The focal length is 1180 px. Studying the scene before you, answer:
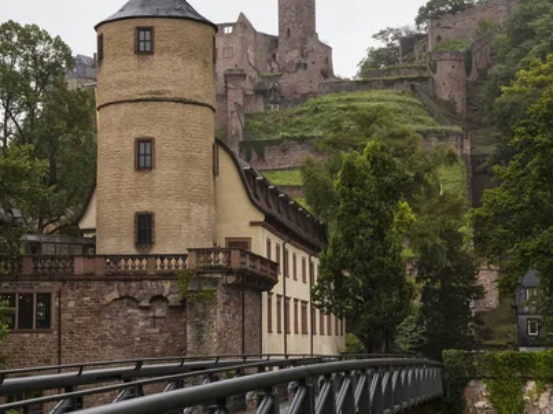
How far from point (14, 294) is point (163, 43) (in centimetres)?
1018

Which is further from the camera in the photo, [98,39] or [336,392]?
[98,39]

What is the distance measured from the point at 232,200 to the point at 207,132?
332 cm

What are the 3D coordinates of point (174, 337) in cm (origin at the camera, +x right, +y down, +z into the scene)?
(-329, 424, 3826)

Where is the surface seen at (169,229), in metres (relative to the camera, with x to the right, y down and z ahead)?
(-3.74, 0.79, 41.20)

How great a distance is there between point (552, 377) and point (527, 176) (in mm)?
6850

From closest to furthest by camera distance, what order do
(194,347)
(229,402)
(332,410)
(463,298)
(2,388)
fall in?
1. (229,402)
2. (2,388)
3. (332,410)
4. (194,347)
5. (463,298)

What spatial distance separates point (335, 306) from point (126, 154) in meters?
10.1

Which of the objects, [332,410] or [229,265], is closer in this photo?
[332,410]

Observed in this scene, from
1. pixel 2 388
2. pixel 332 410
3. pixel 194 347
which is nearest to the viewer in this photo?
pixel 2 388

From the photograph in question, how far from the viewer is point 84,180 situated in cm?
5266

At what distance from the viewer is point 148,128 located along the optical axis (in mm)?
41413

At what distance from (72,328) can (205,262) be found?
4.90 metres

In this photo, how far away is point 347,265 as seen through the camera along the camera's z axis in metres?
44.9

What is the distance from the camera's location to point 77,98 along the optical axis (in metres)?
53.8

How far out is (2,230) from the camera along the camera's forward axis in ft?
131

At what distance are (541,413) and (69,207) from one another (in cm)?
2307

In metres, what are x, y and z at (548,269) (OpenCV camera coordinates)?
(8.74, 2.01, 38.37)

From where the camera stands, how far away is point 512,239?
39581 mm

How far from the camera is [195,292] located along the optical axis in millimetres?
37982

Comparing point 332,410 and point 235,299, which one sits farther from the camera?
point 235,299

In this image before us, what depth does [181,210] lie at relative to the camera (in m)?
41.5

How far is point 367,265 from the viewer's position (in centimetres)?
4453
